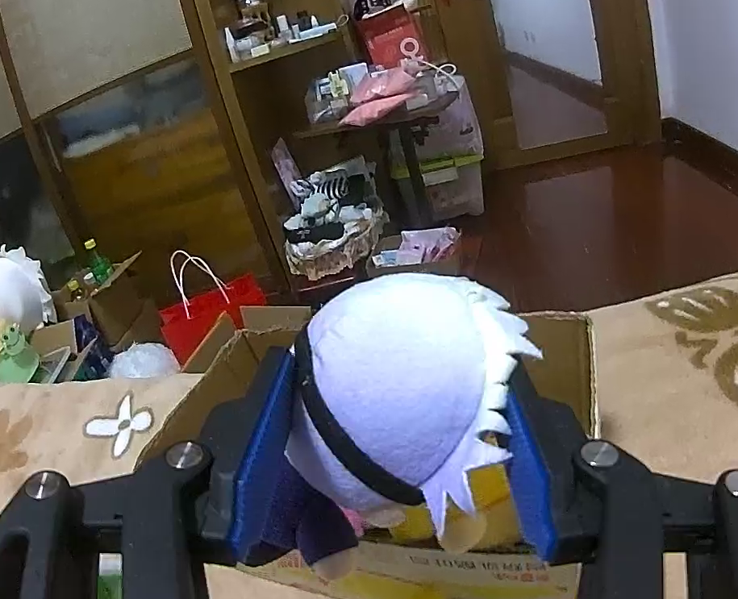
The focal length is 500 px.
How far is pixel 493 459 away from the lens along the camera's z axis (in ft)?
0.328

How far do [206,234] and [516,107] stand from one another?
4.234 ft

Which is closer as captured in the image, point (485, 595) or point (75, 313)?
point (485, 595)

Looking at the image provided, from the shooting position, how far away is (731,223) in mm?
1216

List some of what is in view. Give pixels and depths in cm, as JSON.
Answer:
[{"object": "white-haired plush doll", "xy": [410, 423], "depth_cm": 10.5}]

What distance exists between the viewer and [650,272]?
1.185 meters

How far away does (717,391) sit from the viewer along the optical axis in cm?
29.7

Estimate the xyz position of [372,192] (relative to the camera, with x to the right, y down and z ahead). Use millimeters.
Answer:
(9, -329, 1511)

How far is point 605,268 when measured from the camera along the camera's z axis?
4.116 feet

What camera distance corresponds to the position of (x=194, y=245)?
1.530 m

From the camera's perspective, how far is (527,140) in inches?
75.25

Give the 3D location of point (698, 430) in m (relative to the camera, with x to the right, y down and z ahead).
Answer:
(0.221, 0.098, 0.279)

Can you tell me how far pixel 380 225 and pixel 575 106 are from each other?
1067 millimetres

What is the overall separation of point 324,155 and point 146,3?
0.730m

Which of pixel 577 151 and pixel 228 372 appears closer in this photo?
pixel 228 372

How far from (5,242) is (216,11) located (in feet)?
4.205

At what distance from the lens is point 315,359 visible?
0.372 ft

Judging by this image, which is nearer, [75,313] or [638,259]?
[75,313]
